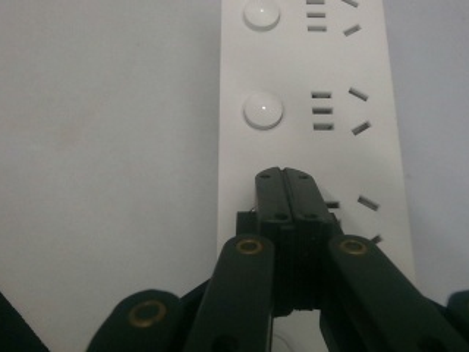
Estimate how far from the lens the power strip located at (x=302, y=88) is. ~12.1 centimeters.
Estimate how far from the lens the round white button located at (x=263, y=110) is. ~11.6 centimeters.
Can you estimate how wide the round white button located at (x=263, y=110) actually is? ~1.4 centimeters.
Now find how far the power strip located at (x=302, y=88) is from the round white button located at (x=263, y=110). ~1.8 centimeters.
